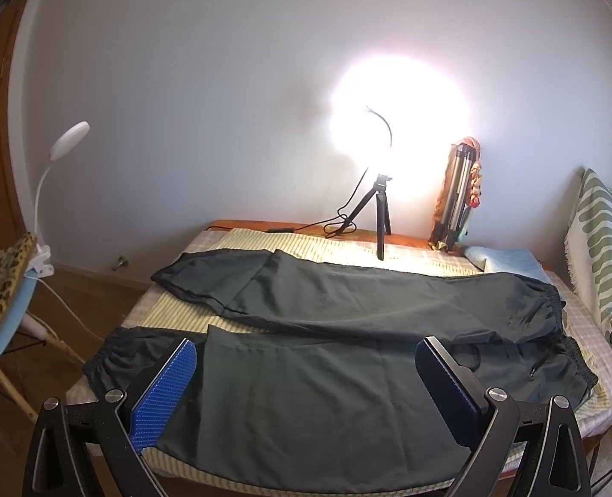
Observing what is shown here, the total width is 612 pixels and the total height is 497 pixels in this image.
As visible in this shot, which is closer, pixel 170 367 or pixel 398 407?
pixel 170 367

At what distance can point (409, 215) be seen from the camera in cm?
65.1

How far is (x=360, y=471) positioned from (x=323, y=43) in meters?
0.744

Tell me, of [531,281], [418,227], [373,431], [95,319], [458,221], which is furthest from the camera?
[95,319]

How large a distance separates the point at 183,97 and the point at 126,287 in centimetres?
85.8

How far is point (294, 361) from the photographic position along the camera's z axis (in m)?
0.325

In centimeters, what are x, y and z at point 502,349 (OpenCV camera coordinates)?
(32.1, 16.0, 31.5)

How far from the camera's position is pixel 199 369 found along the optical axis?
291 millimetres

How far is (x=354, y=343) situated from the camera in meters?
0.352

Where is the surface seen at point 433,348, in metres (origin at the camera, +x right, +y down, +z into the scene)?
(0.051, 0.039, 0.090)

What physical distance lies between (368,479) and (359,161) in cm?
61.5

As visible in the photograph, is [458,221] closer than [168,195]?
Yes

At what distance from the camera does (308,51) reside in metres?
0.474

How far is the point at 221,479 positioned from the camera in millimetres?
178

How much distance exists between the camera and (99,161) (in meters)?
0.670

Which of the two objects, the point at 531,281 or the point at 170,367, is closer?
the point at 170,367

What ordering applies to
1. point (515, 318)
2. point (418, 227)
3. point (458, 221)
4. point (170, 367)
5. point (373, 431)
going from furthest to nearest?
point (418, 227)
point (458, 221)
point (515, 318)
point (373, 431)
point (170, 367)

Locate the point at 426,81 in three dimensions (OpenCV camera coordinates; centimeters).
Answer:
(27.7, -39.0, 47.1)

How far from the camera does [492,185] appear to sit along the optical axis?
565 mm

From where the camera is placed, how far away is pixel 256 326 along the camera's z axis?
14.94 inches

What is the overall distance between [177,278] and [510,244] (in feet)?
2.960

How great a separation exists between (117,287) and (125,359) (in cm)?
90.4

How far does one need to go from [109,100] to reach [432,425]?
1089 millimetres
